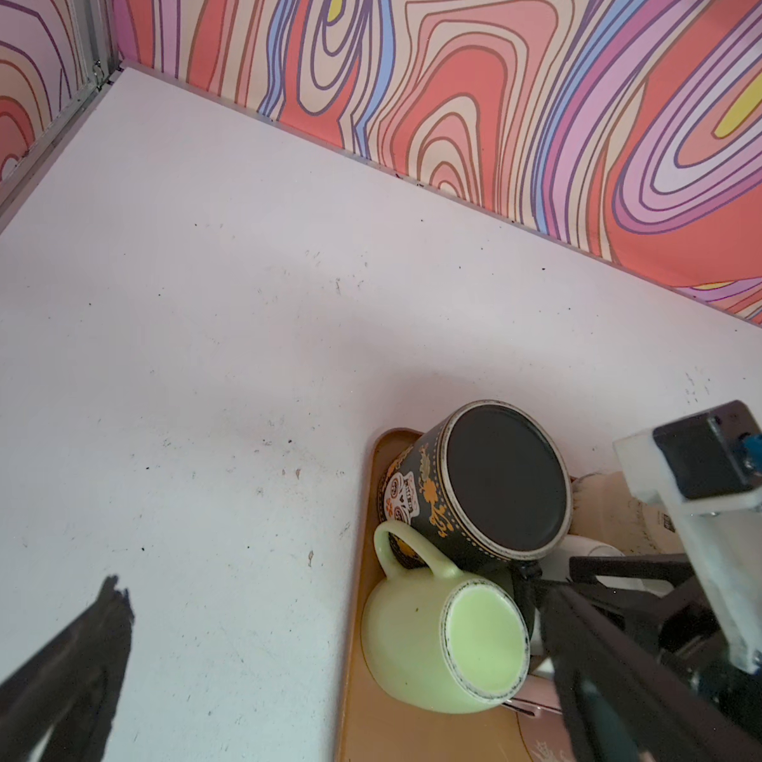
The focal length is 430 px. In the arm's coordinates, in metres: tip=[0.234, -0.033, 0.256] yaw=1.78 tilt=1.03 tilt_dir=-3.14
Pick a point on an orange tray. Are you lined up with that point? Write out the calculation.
Orange tray: at (390, 731)
Where the gripper would land if lowered straight down: (222, 631)
Error right in the image ≈ 0.122 m
Error up in the image ≈ -0.058 m
Image right, in the arm's axes = (cos(yaw), sin(yaw)) = (cos(1.78), sin(1.78)) = (-0.208, 0.978)
Image up, in the arm's axes = (-sin(yaw), cos(yaw)) = (-0.978, -0.208)
Move = error right × image right + error up × image up = 0.122 × (-0.208, 0.978) + (-0.058) × (-0.978, -0.208) = (0.031, 0.131) m
New position = tip + move = (0.234, -0.033) + (0.031, 0.131) = (0.265, 0.098) m
Length of the move = √(0.031² + 0.131²) = 0.135 m
Lined up (within 0.02 m)? 0.135 ≥ 0.02, so no
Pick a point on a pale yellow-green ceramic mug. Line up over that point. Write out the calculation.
Pale yellow-green ceramic mug: at (444, 633)
Where the gripper would land if lowered straight down: (222, 631)
Error right in the image ≈ 0.111 m
Error up in the image ≈ -0.002 m
Image right, in the arm's axes = (cos(yaw), sin(yaw)) = (cos(1.78), sin(1.78)) = (-0.208, 0.978)
Image up, in the arm's axes = (-sin(yaw), cos(yaw)) = (-0.978, -0.208)
Move = error right × image right + error up × image up = 0.111 × (-0.208, 0.978) + (-0.002) × (-0.978, -0.208) = (-0.021, 0.109) m
New position = tip + move = (0.234, -0.033) + (-0.021, 0.109) = (0.213, 0.076) m
Length of the move = √((-0.021)² + 0.109²) = 0.111 m
Lined up before moving (within 0.02 m)? 0.111 ≥ 0.02, so no
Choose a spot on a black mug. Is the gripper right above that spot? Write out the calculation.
Black mug: at (479, 482)
Where the gripper would land if lowered straight down: (222, 631)
Error right in the image ≈ 0.144 m
Error up in the image ≈ 0.079 m
Image right, in the arm's axes = (cos(yaw), sin(yaw)) = (cos(1.78), sin(1.78)) = (-0.208, 0.978)
Image up, in the arm's axes = (-sin(yaw), cos(yaw)) = (-0.978, -0.208)
Move = error right × image right + error up × image up = 0.144 × (-0.208, 0.978) + 0.079 × (-0.978, -0.208) = (-0.107, 0.124) m
New position = tip + move = (0.234, -0.033) + (-0.107, 0.124) = (0.127, 0.091) m
Length of the move = √((-0.107)² + 0.124²) = 0.164 m
Lined up (within 0.02 m)? 0.164 ≥ 0.02, so no
